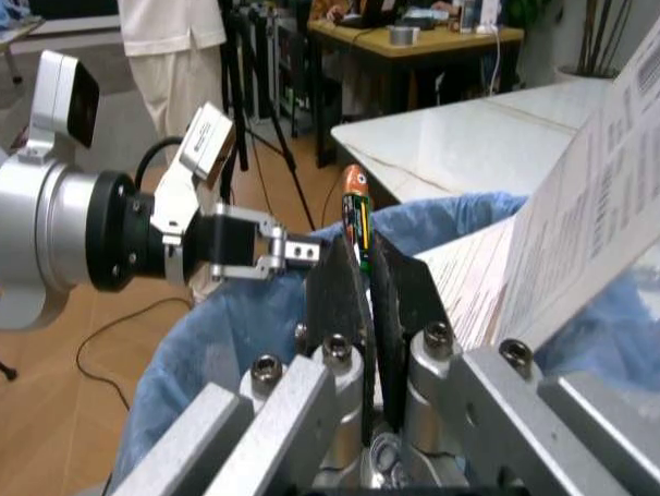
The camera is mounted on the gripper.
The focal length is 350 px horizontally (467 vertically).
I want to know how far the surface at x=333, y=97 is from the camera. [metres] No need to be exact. Somewhere near 2.5 m.
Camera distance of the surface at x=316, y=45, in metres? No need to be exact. Depth: 2.3 m.
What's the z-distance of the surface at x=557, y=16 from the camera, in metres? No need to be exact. Around 2.5 m.
